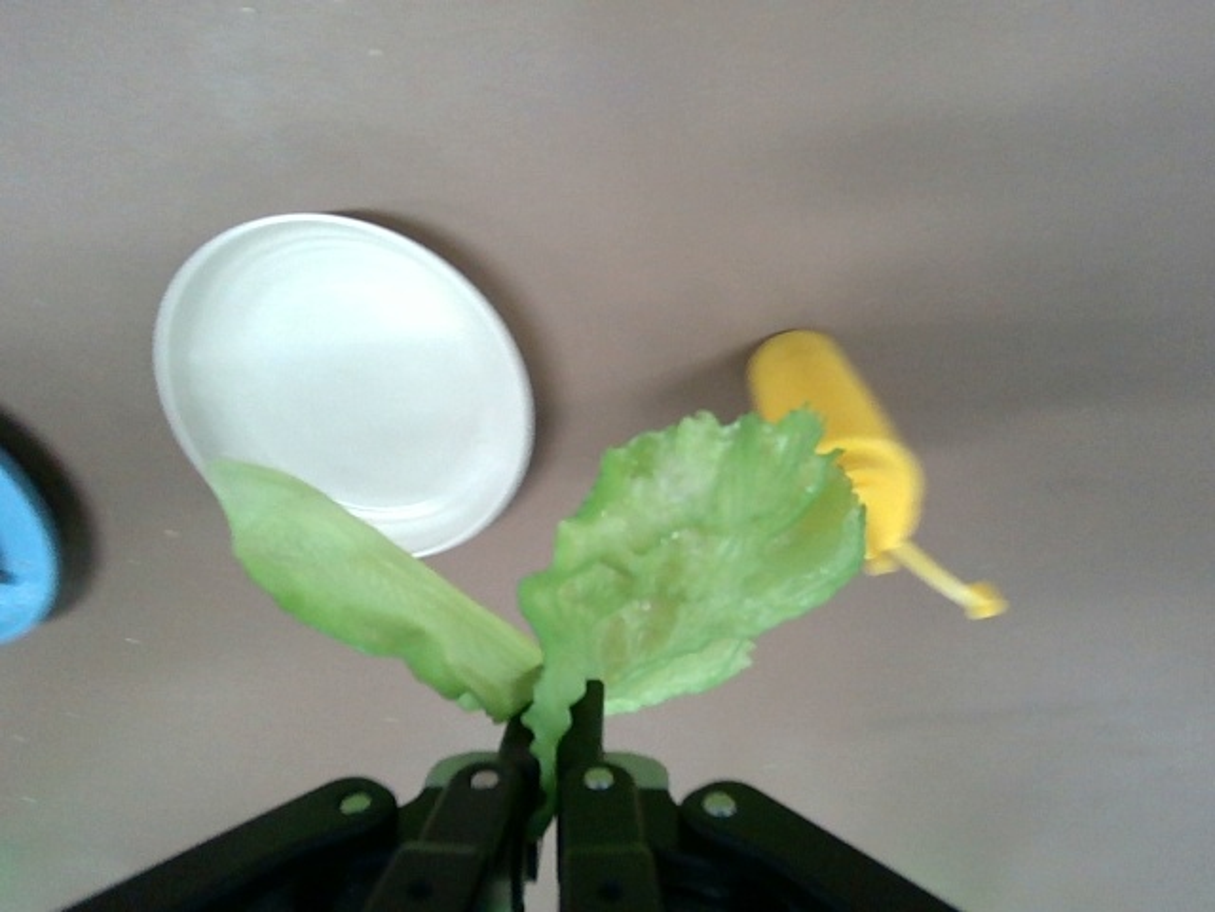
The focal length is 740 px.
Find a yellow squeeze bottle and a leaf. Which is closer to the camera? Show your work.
Yellow squeeze bottle: pixel (800, 369), depth ≈ 32.8 cm
Leaf: pixel (331, 570), depth ≈ 14.3 cm
Comparison: 14.3 < 32.8
Closer to the camera: leaf
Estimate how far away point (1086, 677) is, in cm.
46.9
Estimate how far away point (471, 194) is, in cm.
35.7
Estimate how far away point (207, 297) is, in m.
0.377
